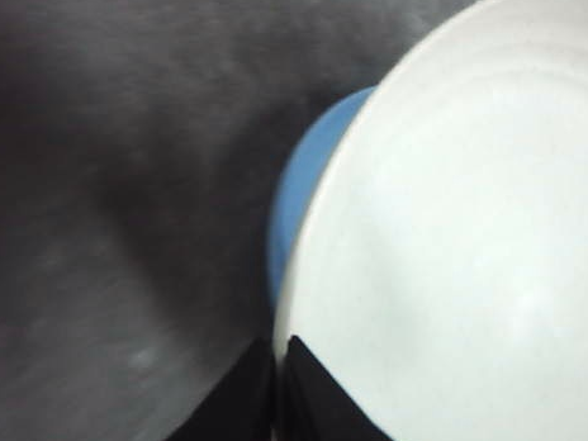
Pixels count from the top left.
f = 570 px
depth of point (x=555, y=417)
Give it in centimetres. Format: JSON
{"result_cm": 18.2}
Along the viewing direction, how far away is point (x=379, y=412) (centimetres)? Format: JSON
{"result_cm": 15.7}
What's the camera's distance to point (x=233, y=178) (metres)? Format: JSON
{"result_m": 0.287}
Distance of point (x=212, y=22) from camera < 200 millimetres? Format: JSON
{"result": false}
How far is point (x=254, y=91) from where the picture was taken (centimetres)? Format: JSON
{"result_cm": 30.4}
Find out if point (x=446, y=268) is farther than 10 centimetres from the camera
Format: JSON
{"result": true}
